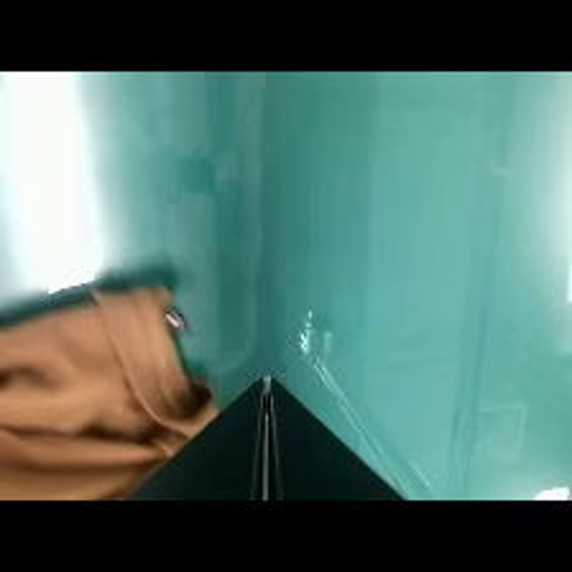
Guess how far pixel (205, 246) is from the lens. 36.4 centimeters
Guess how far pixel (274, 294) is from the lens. 38.3 centimeters
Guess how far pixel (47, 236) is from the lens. 34.5 centimeters
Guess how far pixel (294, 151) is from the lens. 35.6 centimeters
